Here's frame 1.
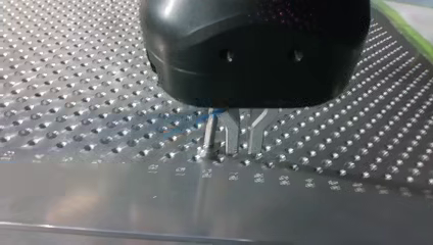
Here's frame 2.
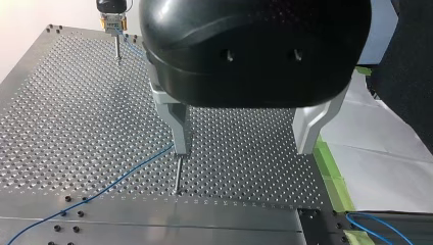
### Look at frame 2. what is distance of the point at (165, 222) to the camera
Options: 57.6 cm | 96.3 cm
57.6 cm

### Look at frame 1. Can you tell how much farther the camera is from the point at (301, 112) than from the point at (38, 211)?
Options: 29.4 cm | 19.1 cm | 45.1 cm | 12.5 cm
12.5 cm

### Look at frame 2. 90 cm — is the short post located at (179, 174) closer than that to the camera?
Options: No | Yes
Yes

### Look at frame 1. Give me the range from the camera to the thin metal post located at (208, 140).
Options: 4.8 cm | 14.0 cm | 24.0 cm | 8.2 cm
24.0 cm

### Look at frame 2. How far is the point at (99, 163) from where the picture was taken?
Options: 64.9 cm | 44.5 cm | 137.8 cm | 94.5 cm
64.9 cm

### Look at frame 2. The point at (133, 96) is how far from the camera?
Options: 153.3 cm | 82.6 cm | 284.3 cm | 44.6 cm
82.6 cm

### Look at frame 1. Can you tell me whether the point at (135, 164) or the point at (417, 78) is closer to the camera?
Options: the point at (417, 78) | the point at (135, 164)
the point at (135, 164)

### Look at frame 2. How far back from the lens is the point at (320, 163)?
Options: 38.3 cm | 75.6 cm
75.6 cm

